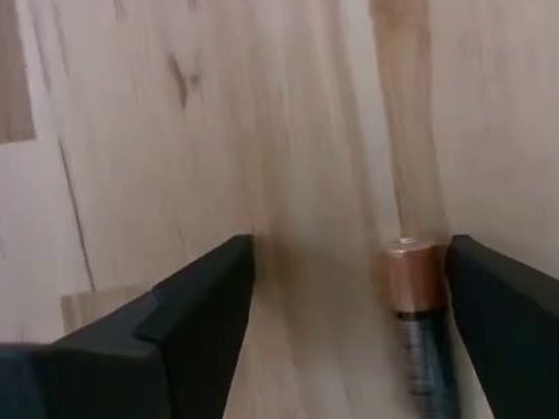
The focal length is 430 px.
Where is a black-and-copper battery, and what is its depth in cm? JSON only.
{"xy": [414, 268], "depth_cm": 10.3}
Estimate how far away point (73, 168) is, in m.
0.100
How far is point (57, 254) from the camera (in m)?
0.100
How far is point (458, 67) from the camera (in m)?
0.107
